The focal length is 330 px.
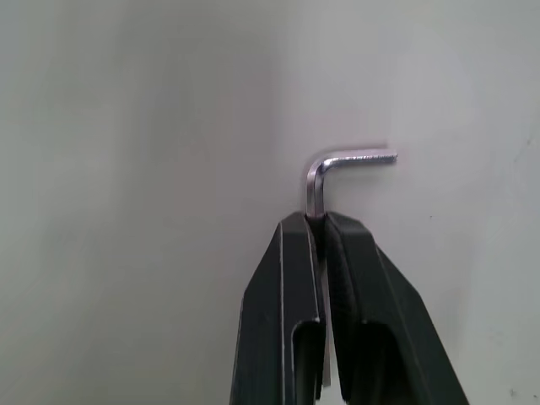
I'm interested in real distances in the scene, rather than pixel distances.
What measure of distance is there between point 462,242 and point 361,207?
3.4 cm

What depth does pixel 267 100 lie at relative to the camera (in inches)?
4.03

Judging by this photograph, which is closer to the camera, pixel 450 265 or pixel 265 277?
pixel 265 277

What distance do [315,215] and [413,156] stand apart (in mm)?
35

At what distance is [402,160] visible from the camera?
0.10 m

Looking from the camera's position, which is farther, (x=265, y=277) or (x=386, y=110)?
(x=386, y=110)

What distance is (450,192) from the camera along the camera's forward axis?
10.2 centimetres

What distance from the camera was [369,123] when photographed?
100mm

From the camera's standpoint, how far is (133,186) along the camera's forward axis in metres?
0.10

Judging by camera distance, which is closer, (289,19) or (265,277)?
(265,277)

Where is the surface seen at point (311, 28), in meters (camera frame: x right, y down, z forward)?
(0.014, -0.053, 0.101)

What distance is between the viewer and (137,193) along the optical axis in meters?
0.10

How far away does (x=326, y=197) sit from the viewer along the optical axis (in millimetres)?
100

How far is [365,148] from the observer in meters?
0.10

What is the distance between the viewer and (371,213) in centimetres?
10.0

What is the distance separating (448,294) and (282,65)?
0.09 metres

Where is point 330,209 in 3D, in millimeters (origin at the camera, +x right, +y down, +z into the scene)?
(19, 2, 99)

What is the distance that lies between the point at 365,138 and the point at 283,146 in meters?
0.03

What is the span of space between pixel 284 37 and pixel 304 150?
35mm

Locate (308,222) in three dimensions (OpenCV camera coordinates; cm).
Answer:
(1.2, 0.6, 9.6)

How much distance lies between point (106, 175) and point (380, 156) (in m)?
0.08
